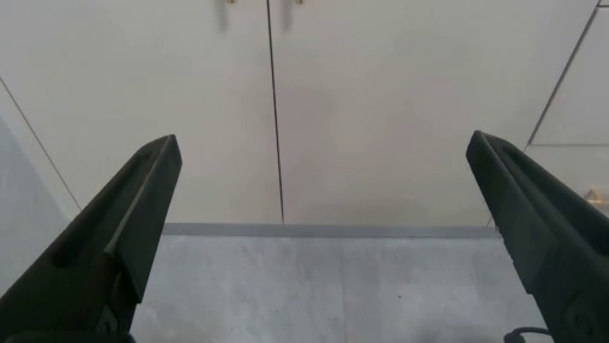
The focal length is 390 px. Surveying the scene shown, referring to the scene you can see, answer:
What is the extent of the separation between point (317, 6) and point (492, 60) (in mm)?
245

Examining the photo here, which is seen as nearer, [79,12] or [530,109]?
[79,12]

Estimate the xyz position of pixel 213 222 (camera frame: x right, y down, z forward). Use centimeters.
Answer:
(-18.0, 10.1, 77.9)

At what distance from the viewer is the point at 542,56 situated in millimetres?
517

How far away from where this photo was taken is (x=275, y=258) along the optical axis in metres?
0.846

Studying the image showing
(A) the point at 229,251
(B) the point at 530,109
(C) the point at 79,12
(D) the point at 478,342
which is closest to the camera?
(C) the point at 79,12

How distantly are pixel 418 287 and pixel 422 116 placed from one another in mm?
387

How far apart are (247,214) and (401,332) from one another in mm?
365

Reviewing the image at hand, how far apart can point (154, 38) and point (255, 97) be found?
156 millimetres

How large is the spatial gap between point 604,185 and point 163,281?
33.37 inches

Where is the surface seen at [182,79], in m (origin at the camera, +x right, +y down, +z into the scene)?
(-0.172, -0.130, 0.550)

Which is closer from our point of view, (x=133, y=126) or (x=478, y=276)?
(x=133, y=126)

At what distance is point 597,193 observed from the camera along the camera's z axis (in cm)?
70.3

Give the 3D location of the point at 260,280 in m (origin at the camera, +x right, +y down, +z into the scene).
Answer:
(-0.091, 0.223, 0.813)

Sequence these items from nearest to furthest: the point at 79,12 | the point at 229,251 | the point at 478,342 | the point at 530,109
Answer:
the point at 79,12 → the point at 530,109 → the point at 478,342 → the point at 229,251

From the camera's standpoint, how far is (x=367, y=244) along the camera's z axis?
0.870 metres

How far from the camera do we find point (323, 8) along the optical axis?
0.475 m

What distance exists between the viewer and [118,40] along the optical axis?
0.509 metres

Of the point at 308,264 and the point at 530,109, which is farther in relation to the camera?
the point at 308,264

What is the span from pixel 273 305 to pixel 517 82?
57.5 centimetres

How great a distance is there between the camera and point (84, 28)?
1.632 ft

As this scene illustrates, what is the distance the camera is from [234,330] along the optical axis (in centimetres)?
74.7

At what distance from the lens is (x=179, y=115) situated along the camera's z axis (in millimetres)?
595
